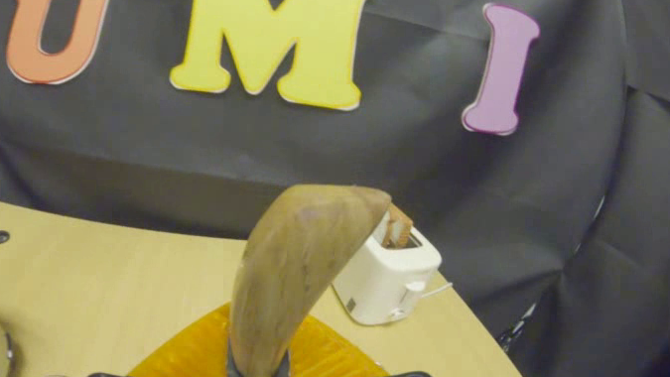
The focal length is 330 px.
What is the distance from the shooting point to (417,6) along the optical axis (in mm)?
508

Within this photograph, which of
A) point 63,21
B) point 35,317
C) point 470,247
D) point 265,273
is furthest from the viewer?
point 470,247

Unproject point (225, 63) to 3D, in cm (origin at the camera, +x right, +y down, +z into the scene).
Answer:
(-18.1, -25.2, 51.6)

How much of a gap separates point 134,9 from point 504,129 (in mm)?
786

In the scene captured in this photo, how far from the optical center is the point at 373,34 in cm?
52.4

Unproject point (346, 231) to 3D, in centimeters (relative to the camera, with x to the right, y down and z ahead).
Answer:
(0.3, 1.2, 8.3)

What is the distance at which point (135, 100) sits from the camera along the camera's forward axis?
50.8 centimetres

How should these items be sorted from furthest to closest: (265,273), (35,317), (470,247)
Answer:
1. (470,247)
2. (35,317)
3. (265,273)

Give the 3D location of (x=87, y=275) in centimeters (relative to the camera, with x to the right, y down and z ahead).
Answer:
(-41.7, 17.9, 43.0)

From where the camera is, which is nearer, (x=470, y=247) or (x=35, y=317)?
(x=35, y=317)

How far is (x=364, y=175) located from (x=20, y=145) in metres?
0.78

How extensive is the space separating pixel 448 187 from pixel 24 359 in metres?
0.84

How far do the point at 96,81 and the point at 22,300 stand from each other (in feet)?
1.60

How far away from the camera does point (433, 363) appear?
45.3cm

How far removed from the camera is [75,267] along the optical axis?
0.43 meters

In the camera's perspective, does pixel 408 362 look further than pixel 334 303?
No

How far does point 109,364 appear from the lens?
294mm

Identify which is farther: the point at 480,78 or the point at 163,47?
the point at 480,78

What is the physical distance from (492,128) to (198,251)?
668 mm

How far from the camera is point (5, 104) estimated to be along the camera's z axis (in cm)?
42.6

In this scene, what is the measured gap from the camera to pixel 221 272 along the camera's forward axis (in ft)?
1.86

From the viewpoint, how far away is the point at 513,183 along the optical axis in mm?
697

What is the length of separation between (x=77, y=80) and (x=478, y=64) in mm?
790
